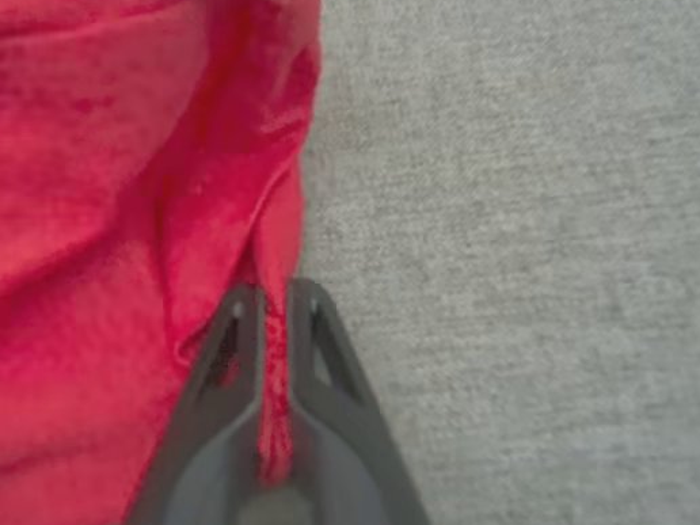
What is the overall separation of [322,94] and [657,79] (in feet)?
0.194

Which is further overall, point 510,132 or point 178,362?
point 510,132

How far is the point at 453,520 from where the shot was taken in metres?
0.089

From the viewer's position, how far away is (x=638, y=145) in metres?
0.119

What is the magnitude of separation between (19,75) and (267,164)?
0.130 ft

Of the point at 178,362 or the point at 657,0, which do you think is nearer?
the point at 178,362

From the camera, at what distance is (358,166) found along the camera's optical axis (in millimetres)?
117

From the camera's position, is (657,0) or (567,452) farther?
(657,0)

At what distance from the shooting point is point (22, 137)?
9.6 centimetres

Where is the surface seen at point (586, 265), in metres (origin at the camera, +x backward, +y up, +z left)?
(-0.107, 0.000, -0.035)

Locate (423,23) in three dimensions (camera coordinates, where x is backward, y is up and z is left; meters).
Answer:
(-0.135, 0.047, -0.014)

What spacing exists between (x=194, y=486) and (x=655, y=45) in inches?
4.51

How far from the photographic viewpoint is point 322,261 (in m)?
0.107

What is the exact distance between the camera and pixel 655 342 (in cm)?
10.1

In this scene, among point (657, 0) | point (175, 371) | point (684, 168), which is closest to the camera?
point (175, 371)

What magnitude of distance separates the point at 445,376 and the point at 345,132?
47 millimetres

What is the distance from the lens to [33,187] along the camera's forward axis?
9.8 centimetres

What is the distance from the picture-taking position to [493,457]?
9.3cm

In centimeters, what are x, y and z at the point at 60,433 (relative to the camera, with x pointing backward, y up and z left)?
(-8.9, -2.4, 4.0)

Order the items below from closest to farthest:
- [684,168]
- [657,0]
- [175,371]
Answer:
[175,371], [684,168], [657,0]

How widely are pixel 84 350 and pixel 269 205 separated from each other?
36 mm

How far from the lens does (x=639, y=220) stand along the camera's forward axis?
0.111 meters

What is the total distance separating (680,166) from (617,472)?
52 millimetres
